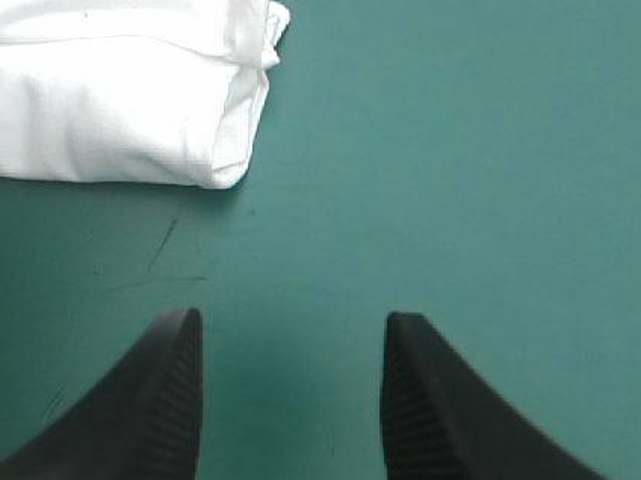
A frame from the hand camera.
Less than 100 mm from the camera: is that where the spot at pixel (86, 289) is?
Nope
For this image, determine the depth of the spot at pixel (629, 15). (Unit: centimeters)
35.9 cm
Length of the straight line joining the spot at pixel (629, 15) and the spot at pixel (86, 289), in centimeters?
28.2 cm
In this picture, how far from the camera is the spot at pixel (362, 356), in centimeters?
32.8 cm
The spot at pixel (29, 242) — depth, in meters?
0.321 m
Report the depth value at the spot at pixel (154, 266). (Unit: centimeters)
32.4 cm
